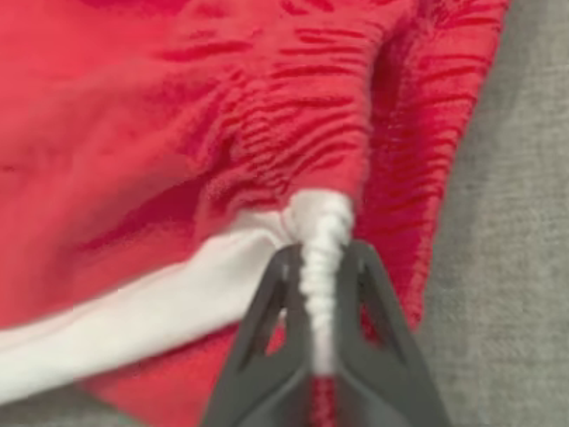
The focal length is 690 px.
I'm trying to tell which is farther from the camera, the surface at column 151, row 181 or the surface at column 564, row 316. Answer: The surface at column 151, row 181.
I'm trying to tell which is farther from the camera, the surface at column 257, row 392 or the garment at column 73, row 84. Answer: The garment at column 73, row 84.
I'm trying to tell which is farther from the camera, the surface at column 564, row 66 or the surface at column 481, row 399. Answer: The surface at column 564, row 66.
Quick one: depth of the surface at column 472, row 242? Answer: Approximately 0.123 metres.
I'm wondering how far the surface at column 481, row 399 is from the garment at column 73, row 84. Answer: Approximately 0.105 metres.
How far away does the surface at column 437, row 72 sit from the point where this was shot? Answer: Approximately 0.135 metres.
